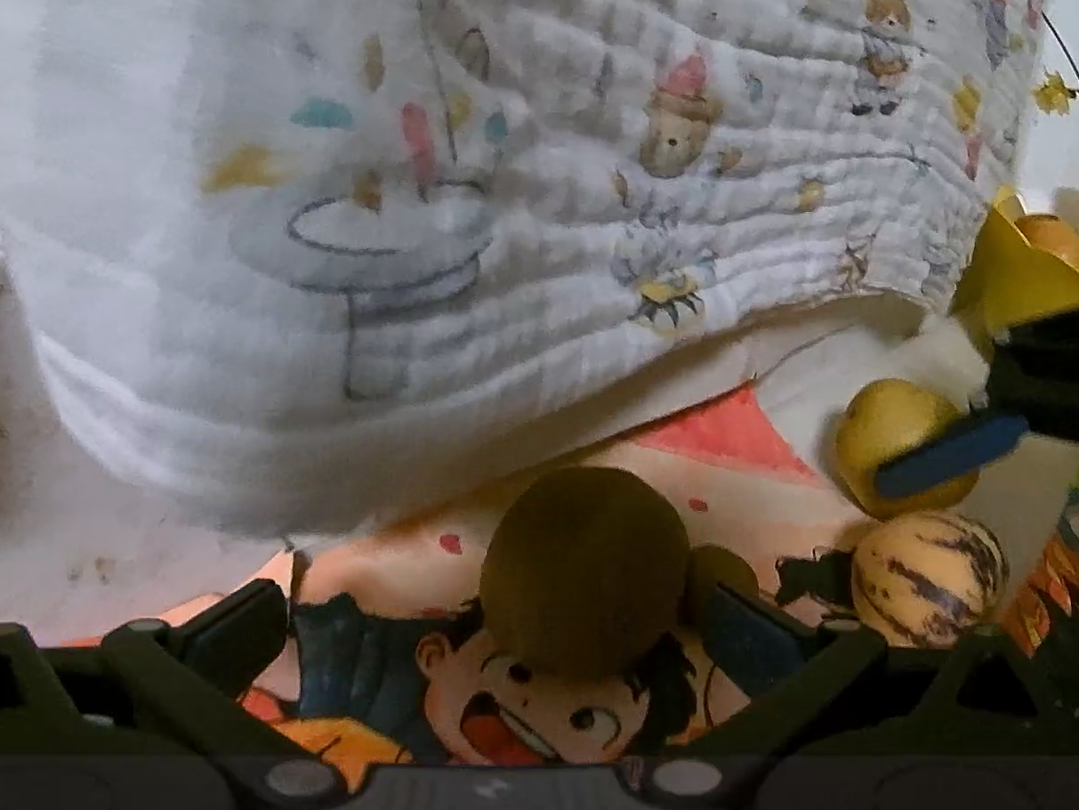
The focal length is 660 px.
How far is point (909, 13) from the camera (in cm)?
17.9
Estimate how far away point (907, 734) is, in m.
0.062
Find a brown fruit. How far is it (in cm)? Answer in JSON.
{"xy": [588, 557], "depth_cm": 16.9}
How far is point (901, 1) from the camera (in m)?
0.175
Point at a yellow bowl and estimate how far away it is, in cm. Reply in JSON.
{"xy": [1013, 284], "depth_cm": 29.6}
